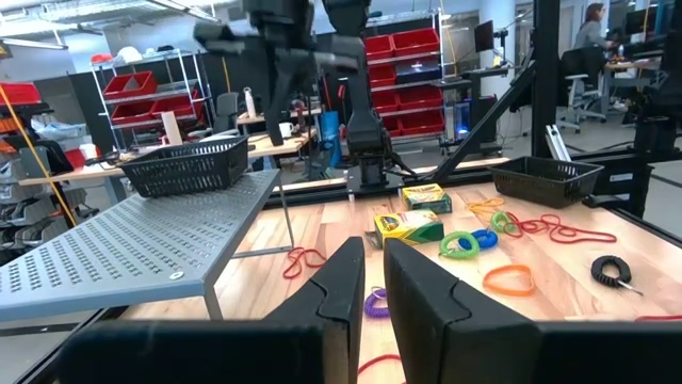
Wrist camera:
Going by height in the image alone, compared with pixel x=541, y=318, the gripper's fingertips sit higher.
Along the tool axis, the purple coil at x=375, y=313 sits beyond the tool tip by 9 in.
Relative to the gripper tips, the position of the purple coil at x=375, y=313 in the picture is lower.
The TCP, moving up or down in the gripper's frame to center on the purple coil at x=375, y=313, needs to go 8 in down.
